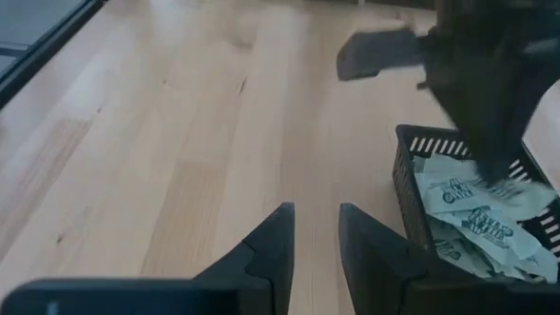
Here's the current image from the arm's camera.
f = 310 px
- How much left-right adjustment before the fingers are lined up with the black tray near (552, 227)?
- 0.183 metres to the right.
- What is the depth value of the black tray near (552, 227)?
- 0.223 metres.
